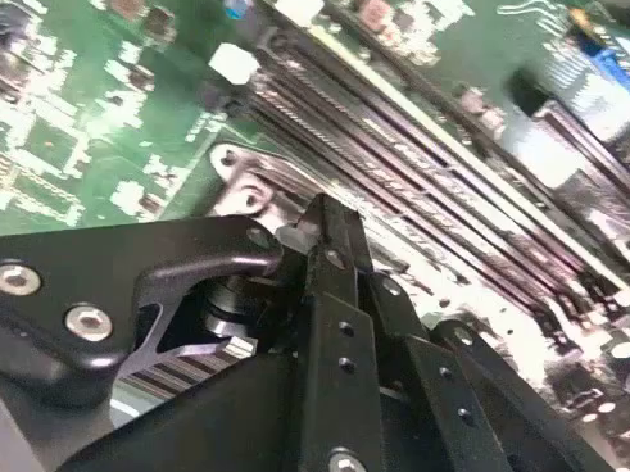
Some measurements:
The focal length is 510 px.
distance from camera to the spot at x=279, y=285	11.4 centimetres.
camera range to the spot at x=530, y=255	17.4 centimetres.
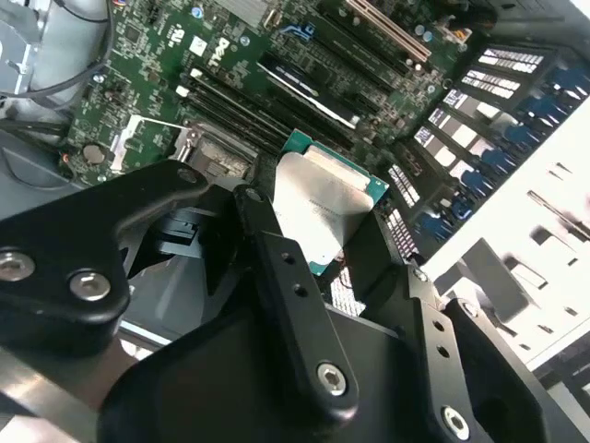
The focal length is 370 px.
distance from camera to the spot at x=473, y=362	10.0 centimetres.
camera range to the spot at x=278, y=377	6.6 centimetres.
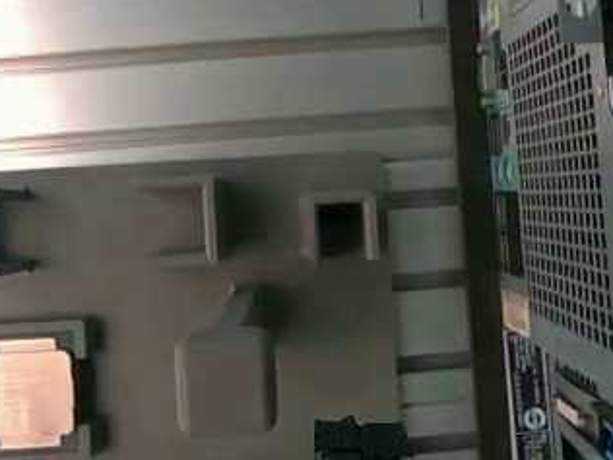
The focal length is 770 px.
distance from camera to the spot at x=491, y=136	34.7 centimetres.
camera range to the spot at x=449, y=140	37.3 centimetres.
